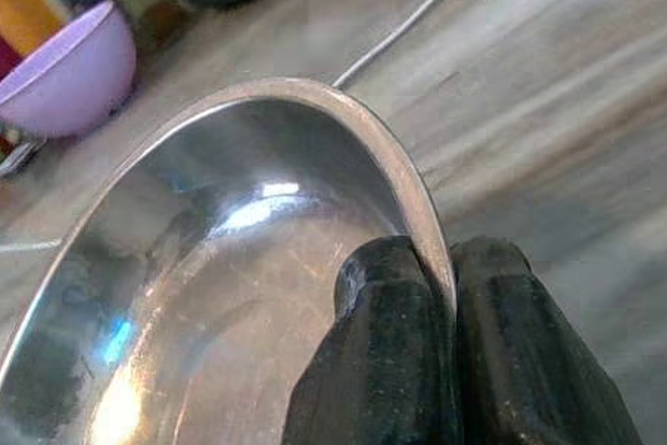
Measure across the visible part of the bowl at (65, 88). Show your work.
Physical size ≈ 11.3 cm
Edge pixels: (18, 126), (132, 35)
Size in pixels = sqrt((132 - 18)^2 + (126 - 35)^2) = 146 px
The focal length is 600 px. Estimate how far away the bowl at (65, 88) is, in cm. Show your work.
Distance from the camera = focal length * physical size / size in pixels = 600 * 11.3 / 146 = 46.4 cm
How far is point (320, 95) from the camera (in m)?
0.122
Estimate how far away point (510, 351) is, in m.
0.067
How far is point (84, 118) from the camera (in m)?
0.472
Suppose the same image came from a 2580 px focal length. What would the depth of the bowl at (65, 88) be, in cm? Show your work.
Distance from the camera = focal length * physical size / size in pixels = 2580 * 11.3 / 146 = 199.7 cm
